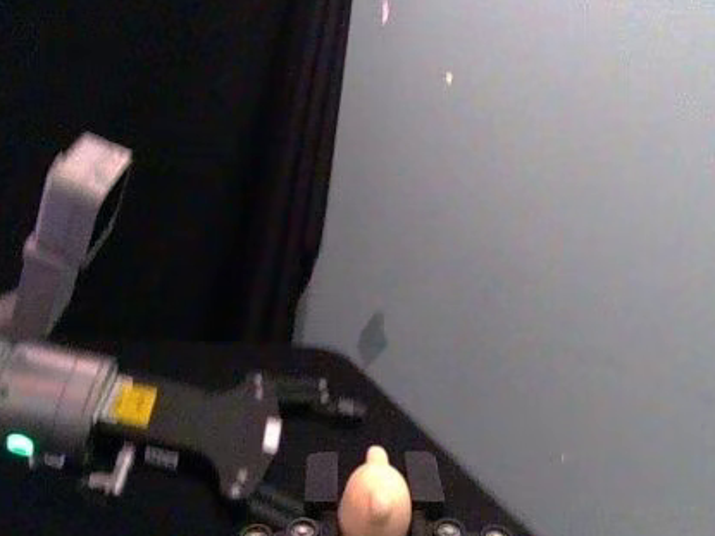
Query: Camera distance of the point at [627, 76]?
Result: Approx. 530 millimetres.
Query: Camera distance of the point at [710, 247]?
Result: Approx. 461 millimetres.
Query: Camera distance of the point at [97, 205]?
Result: Approx. 273 millimetres.
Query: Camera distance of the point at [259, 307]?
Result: Approx. 1014 millimetres.
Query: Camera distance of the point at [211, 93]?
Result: Approx. 948 millimetres.
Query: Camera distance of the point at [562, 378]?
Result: Approx. 573 millimetres.
